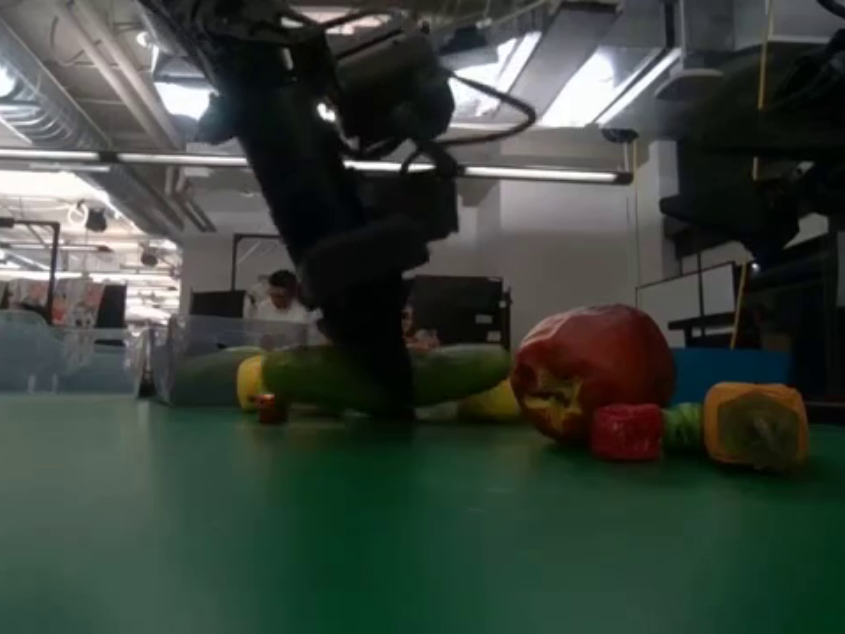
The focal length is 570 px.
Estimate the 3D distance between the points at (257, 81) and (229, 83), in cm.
1.9
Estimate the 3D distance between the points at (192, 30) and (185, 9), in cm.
1.4
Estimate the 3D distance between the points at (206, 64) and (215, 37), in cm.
3.5
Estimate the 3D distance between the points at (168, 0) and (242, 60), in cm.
6.2
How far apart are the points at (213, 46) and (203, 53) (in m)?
0.02
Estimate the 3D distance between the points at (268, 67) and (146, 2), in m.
0.11
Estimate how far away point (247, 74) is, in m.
0.36
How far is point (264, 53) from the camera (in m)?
0.35
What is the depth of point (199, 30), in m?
0.34
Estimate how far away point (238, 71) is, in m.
0.35
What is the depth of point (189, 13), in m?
0.35
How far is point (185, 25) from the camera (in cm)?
34.6
